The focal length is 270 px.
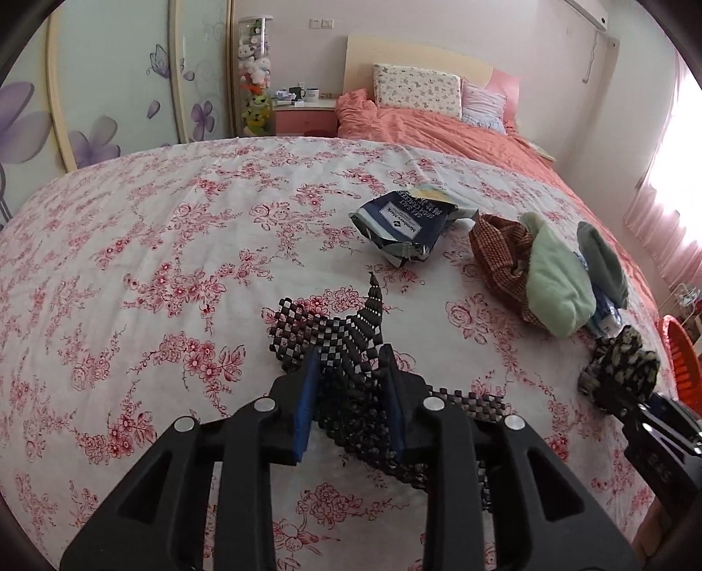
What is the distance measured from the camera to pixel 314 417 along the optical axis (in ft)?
0.36

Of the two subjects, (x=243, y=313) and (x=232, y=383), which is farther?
(x=243, y=313)

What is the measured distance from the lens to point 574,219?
298mm

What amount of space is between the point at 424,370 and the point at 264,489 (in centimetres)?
10.5

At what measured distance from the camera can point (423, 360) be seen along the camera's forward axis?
13.8 centimetres

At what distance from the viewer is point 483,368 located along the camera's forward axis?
0.451ft

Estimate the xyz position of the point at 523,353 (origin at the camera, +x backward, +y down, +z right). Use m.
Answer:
(-0.145, 0.043, 0.113)

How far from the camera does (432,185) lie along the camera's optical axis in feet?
0.88

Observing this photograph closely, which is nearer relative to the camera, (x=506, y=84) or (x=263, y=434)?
(x=263, y=434)

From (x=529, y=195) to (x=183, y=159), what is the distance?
48.0cm

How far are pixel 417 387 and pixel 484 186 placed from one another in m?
0.30

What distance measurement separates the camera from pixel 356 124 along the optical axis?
1.18 meters

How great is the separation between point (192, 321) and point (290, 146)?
0.877 feet

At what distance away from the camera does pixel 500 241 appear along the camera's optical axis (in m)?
0.16

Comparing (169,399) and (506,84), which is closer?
(169,399)

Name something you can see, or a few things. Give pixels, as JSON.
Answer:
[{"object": "black mesh mat", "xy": [334, 327]}]

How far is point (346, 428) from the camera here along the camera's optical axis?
0.341 ft

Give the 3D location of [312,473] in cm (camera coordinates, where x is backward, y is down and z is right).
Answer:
(-9.6, 8.0, -1.6)
